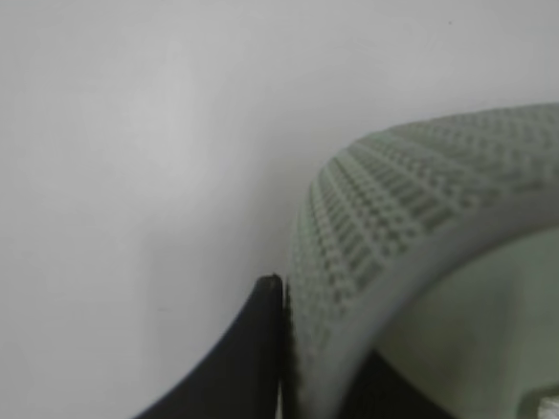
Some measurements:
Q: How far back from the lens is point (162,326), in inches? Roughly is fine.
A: 9 inches.
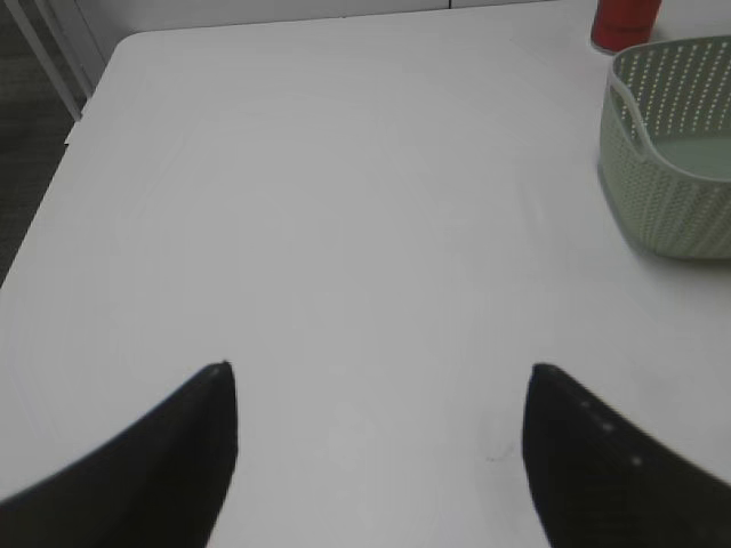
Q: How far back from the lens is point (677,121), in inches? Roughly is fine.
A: 19 inches.
